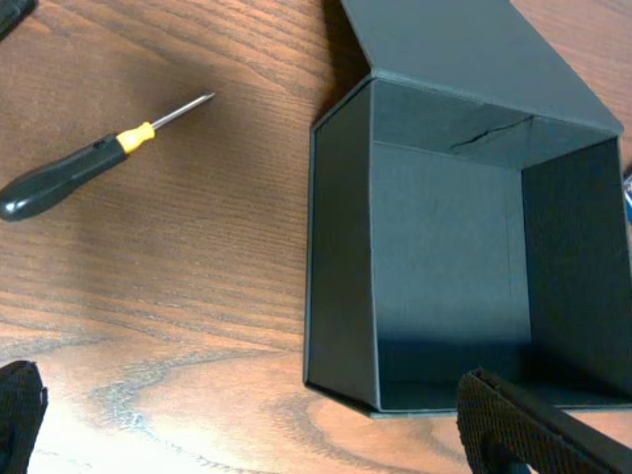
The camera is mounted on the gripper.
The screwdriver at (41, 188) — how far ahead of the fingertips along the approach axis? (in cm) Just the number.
15.3
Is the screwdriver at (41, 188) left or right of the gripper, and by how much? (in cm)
11.7 to the left
